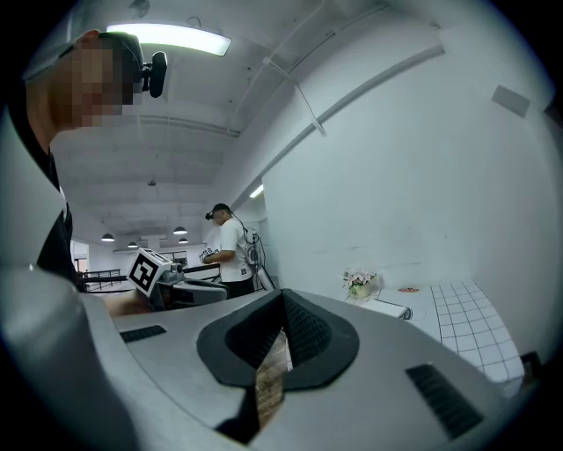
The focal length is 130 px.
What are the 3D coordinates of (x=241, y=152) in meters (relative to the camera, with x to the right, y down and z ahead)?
(-0.801, -1.374, 2.308)

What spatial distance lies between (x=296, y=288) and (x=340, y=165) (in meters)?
1.264

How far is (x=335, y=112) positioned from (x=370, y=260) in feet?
3.979

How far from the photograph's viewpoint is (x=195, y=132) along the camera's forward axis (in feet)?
7.127

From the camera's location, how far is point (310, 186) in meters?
1.174

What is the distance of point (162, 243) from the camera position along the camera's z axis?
4493mm

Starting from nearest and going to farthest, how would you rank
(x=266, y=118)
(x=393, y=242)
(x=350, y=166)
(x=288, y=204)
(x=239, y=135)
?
(x=393, y=242) < (x=350, y=166) < (x=288, y=204) < (x=266, y=118) < (x=239, y=135)

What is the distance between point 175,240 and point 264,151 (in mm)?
5698

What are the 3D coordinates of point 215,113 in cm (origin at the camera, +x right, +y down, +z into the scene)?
(-119.6, -197.8, 179.8)

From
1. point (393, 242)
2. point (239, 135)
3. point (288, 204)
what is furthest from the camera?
point (239, 135)

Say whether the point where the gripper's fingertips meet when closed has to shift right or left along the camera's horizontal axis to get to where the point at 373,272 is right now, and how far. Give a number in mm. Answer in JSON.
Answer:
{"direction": "right", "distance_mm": 566}

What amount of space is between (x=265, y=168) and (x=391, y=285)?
1.777 metres

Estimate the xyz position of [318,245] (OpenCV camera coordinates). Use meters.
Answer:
(0.311, 0.184, 1.122)

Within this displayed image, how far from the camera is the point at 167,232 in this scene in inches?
184.58

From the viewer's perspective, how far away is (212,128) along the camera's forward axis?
2.006 metres

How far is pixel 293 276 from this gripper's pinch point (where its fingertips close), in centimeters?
139.2

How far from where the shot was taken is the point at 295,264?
136.9cm

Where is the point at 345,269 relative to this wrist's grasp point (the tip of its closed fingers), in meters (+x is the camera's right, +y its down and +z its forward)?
(0.396, 0.234, 0.656)

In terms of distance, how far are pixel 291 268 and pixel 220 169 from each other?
11.726 feet

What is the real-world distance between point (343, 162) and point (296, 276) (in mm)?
1156

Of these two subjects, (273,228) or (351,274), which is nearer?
(351,274)

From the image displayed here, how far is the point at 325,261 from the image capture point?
3.497 ft

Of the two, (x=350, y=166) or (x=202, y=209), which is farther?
(x=202, y=209)

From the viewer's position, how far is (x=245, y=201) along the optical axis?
2676mm

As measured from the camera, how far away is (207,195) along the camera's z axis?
189.79 inches

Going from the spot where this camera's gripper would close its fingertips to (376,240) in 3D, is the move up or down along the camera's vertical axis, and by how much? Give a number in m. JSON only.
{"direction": "down", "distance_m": 0.049}

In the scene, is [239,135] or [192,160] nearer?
[239,135]
